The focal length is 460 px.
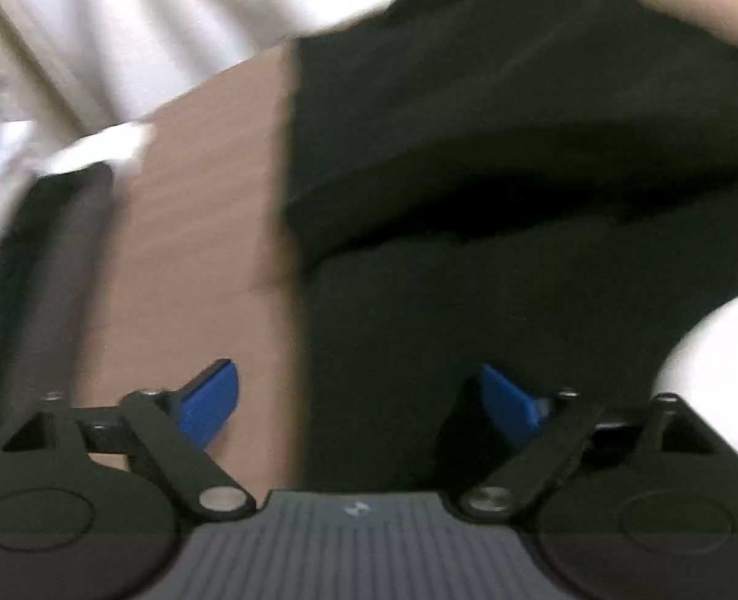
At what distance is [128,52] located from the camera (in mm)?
668

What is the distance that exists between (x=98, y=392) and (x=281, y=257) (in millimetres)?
149

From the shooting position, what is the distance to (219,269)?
27.7 centimetres

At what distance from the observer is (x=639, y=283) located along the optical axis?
0.544ft

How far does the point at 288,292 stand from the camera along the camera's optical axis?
9.54 inches

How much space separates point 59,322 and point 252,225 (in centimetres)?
16.0

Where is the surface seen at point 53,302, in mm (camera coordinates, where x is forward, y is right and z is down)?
(277, -230, 6)

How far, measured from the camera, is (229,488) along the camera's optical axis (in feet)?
0.214

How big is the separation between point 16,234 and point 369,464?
1.089 ft

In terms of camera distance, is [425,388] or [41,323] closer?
[425,388]

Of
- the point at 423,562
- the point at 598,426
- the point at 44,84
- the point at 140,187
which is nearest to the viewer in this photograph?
the point at 423,562

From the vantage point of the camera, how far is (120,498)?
0.057m

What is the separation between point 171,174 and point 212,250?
15.4 cm

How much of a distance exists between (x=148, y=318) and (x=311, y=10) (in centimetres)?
54.1

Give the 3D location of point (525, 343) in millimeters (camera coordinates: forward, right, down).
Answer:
(172, 62, 18)

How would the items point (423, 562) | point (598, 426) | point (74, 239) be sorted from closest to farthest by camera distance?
1. point (423, 562)
2. point (598, 426)
3. point (74, 239)

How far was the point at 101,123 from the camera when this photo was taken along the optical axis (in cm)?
97.0

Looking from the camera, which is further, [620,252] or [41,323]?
[41,323]

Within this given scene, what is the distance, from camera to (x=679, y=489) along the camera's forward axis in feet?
0.187

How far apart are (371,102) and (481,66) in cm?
8.3

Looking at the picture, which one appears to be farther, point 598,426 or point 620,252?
point 620,252

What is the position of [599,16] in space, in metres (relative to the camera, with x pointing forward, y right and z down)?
(0.274, 0.185, -0.218)

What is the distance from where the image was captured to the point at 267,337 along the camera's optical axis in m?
0.228
